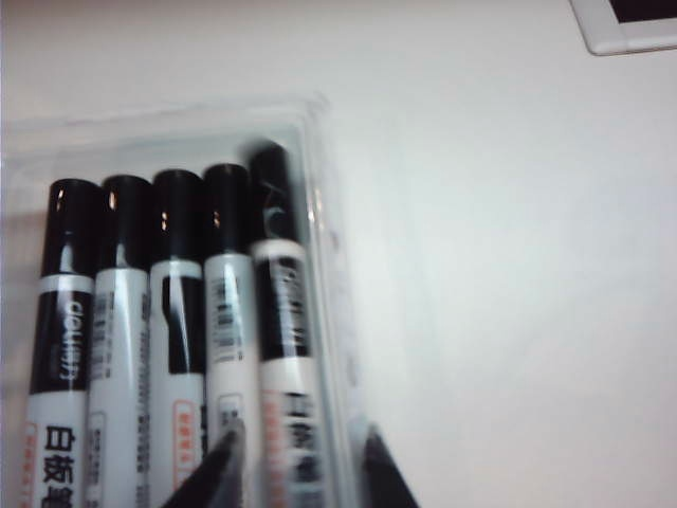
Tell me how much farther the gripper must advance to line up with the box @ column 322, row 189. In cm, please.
9.1

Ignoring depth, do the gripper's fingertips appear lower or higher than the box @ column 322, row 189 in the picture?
lower

